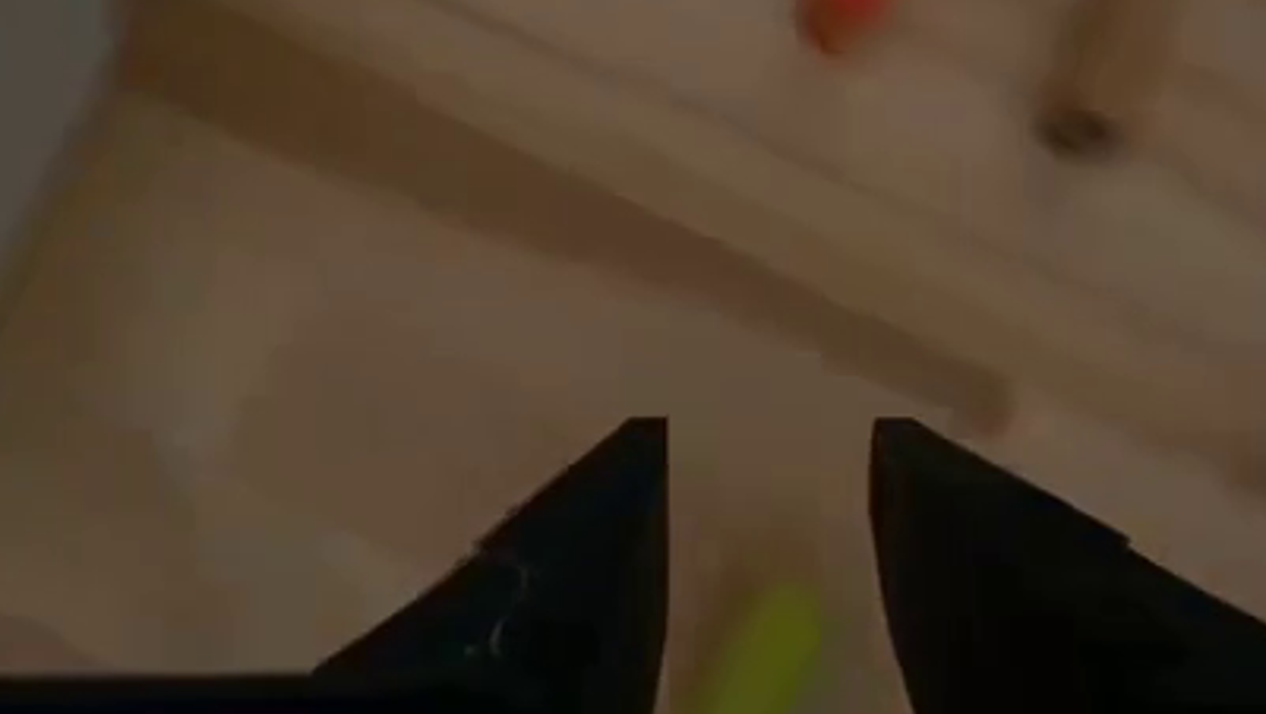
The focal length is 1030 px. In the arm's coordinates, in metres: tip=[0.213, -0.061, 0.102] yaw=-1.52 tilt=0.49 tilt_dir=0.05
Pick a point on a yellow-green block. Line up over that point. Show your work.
Yellow-green block: pixel (737, 693)
Spot straight below the gripper: (726, 437)
Offset right in the image ≈ 0.001 m
Offset up in the image ≈ -0.052 m
Image right, in the arm's axes = (cos(yaw), sin(yaw)) = (cos(-1.52), sin(-1.52)) = (0.051, -0.999)
Image up, in the arm's axes = (-sin(yaw), cos(yaw)) = (0.999, 0.051)
Move = offset right * image right + offset up * image up = 0.001 * (0.051, -0.999) + (-0.052) * (0.999, 0.051) = (-0.052, -0.004) m
New position = tip + move = (0.213, -0.061) + (-0.052, -0.004) = (0.161, -0.065) m
Length of the move = sqrt((-0.052)^2 + (-0.004)^2) = 0.052 m
Lined up already (within 0.02 m)? 0.052 >= 0.02, so no
